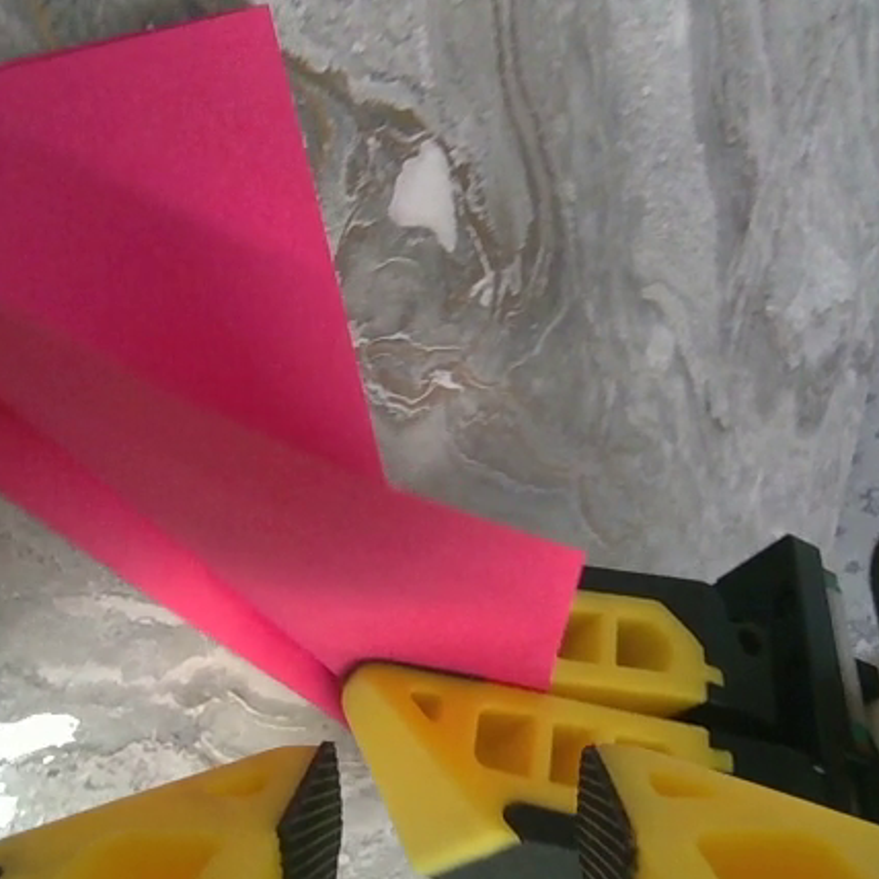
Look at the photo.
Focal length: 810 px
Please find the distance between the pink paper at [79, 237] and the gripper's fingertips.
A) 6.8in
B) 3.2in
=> B
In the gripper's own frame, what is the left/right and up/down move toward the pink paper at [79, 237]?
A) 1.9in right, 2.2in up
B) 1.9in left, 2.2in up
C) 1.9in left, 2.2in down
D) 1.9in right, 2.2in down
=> B
